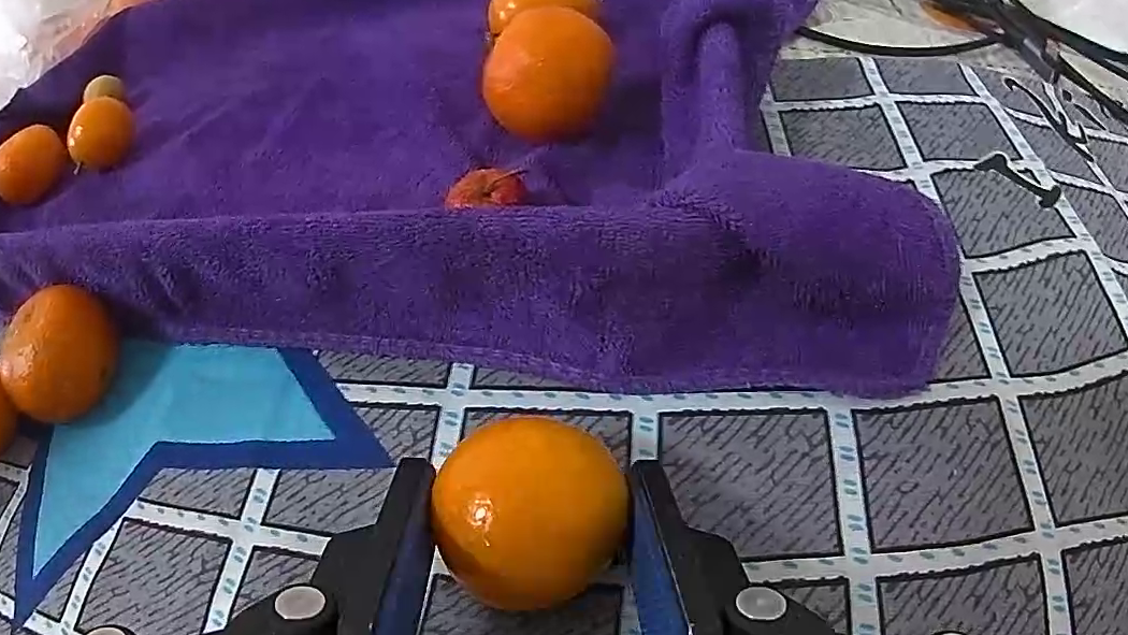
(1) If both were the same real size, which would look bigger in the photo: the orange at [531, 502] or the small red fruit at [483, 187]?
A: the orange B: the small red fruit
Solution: A
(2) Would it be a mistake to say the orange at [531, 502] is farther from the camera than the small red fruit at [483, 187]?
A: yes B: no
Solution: A
